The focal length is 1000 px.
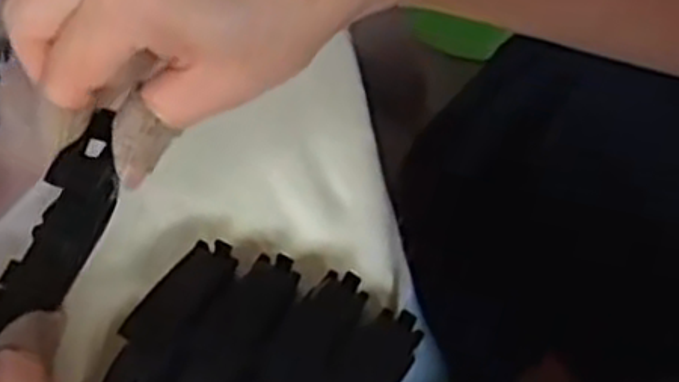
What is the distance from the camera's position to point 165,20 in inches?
11.75

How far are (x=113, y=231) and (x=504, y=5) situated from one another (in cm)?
15.8

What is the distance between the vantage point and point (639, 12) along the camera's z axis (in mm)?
369

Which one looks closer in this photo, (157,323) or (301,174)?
(157,323)

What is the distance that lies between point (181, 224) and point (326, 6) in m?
0.094

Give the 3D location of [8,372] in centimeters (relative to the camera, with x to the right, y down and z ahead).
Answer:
(-9.7, 5.3, 29.1)

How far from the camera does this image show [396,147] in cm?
71.3

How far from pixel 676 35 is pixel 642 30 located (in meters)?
0.014

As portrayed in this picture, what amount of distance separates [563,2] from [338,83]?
0.281ft

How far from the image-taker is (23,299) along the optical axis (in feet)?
1.052

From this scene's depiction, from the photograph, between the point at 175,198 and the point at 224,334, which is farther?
the point at 175,198

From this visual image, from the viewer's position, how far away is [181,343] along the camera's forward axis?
310mm

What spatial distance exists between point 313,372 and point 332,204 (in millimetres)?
67

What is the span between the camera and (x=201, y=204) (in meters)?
0.350

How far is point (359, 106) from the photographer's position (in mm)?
370

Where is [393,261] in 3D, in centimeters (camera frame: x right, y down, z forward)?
(1.8, 2.5, 34.6)

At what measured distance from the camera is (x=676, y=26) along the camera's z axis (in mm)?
375

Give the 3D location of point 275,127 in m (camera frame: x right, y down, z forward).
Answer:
(-0.023, -0.023, 0.358)

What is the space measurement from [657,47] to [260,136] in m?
0.155

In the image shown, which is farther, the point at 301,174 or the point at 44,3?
the point at 301,174

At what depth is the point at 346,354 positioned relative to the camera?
317 mm
